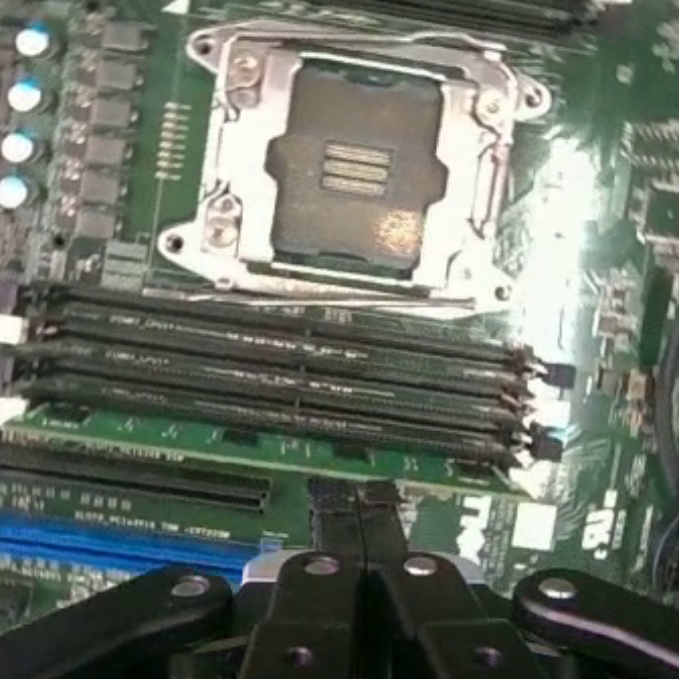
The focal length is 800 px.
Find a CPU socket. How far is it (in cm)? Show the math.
Pixel: (356, 146)
Edges: (342, 304), (367, 32)
Size in the image = √((367 − 342)² + (304 − 32)²) = 273 px
Real size ≈ 7.6 cm
Depth = focal length × real size / size in the image = 800 × 7.6 / 273 = 22.3 cm
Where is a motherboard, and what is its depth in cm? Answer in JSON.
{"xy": [231, 160], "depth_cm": 22.1}
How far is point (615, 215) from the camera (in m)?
0.231
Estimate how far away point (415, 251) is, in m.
0.226
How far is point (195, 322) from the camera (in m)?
0.224
